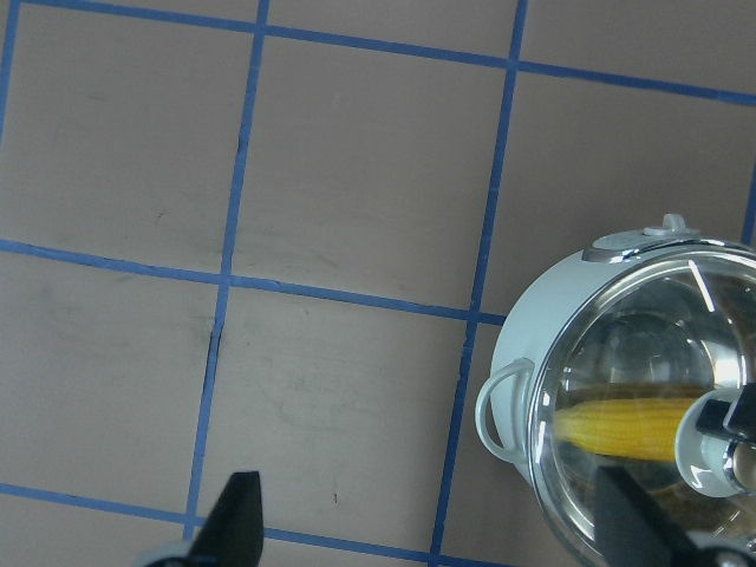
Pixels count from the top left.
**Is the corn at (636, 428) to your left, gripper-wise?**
Nope

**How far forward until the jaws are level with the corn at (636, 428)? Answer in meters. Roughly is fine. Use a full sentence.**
Along where the gripper points, the separation between its tips and the corn at (636, 428) is 0.26 meters.

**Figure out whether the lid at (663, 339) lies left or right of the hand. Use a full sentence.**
Relative to my fingers, the lid at (663, 339) is on my right.

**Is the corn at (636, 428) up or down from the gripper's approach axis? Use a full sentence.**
To aim directly at the corn at (636, 428), the end effector must shift, in its own frame, down.

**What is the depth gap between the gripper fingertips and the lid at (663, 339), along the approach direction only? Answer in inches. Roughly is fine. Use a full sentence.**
The along-axis distance from the fingertips to the lid at (663, 339) works out to 12 inches.

